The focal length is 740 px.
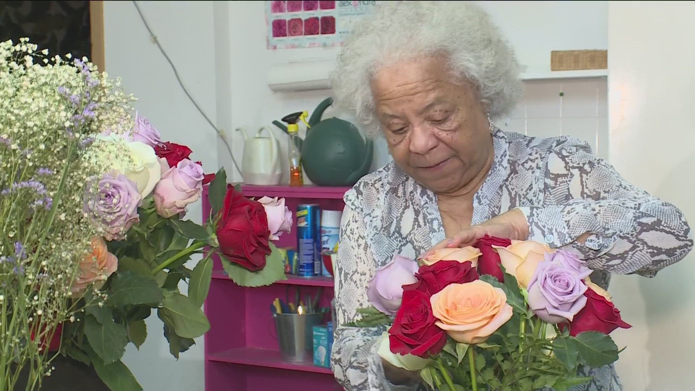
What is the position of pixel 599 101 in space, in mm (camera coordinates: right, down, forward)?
(938, -351, 2738)

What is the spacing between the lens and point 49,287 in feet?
2.12

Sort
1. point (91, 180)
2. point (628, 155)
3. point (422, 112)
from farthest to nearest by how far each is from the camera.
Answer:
1. point (628, 155)
2. point (422, 112)
3. point (91, 180)

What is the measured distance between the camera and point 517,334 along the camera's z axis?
75cm

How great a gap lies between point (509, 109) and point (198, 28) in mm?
2046

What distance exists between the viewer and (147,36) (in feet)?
10.3

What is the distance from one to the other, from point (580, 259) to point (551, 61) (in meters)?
1.71

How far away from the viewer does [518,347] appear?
2.46 ft

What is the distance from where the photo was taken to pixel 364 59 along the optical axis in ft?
4.21

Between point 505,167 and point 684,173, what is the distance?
461mm

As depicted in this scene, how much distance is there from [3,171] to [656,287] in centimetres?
133

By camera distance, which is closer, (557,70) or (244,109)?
(557,70)

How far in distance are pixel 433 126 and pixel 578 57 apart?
1.58 metres

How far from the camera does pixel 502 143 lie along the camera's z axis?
53.6 inches

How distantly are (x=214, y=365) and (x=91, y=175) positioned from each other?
7.96 feet

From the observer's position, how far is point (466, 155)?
1.28 m

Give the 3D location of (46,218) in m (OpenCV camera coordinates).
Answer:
(-0.26, 0.02, 0.63)

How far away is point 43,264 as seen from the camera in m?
0.61

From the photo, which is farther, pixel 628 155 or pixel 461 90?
pixel 628 155

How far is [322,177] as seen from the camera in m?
2.74

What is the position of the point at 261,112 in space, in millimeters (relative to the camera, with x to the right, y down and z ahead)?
(-376, -362, 3217)

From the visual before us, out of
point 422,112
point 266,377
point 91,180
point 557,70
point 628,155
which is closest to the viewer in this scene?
point 91,180
